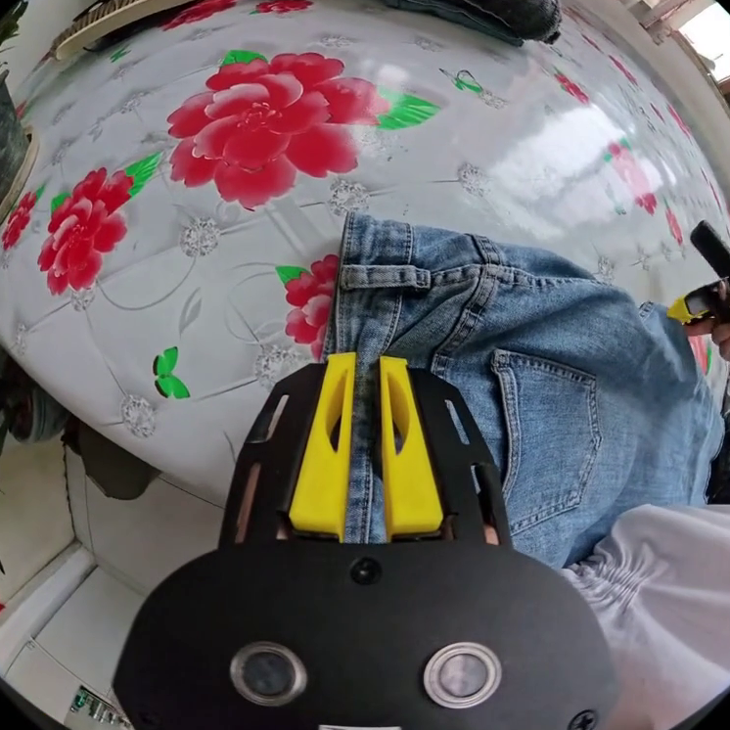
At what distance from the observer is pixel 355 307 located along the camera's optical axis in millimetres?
155

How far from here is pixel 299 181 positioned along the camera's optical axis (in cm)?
16.4

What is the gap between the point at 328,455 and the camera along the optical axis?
7.8 centimetres

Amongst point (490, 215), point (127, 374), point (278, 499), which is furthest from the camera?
point (490, 215)

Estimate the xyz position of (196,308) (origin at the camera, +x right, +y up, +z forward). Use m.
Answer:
(-0.109, 0.036, 0.157)

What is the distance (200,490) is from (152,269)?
0.161m

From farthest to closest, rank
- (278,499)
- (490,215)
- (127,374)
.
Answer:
1. (490,215)
2. (127,374)
3. (278,499)

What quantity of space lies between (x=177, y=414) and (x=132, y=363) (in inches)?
1.93

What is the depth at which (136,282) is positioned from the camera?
14.9cm

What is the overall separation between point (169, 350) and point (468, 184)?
0.251 metres

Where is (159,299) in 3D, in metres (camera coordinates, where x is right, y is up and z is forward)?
(-0.139, 0.043, 0.152)

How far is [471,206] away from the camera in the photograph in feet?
0.602

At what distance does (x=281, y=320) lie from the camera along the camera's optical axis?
16.5 cm

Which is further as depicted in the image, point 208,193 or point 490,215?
point 490,215

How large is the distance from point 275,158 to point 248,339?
0.439 feet

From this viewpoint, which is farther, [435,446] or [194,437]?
[194,437]

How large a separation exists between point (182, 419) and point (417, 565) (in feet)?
0.555

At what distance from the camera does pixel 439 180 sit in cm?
17.9

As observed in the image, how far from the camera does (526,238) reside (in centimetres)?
19.2

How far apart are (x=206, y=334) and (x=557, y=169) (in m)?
0.353

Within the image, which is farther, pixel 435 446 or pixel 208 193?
pixel 208 193

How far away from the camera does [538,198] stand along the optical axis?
7.64 inches

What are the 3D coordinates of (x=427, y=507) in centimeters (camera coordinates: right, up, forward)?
(1.6, -3.7, 6.5)
